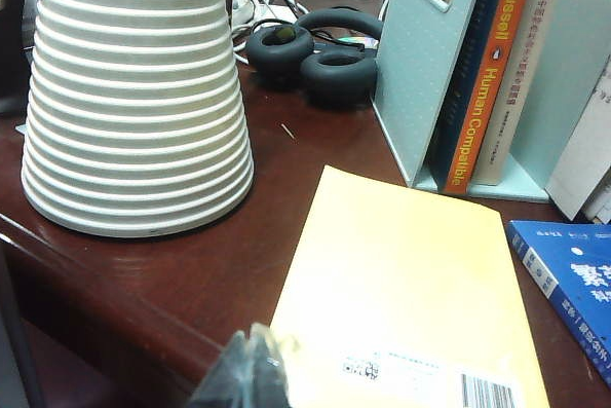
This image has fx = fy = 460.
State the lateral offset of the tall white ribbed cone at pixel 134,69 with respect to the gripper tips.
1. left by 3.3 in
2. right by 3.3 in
1
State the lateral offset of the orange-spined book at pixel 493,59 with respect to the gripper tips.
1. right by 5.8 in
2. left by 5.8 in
1
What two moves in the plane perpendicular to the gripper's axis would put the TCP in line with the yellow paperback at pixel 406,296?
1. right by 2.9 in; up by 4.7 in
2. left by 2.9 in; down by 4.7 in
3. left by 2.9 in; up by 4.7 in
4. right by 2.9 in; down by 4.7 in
4
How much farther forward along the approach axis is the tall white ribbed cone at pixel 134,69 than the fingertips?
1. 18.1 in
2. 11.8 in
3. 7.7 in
3
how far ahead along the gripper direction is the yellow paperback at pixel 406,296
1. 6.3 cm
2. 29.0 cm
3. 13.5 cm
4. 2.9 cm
3
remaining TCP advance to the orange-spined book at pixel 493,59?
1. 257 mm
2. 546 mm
1
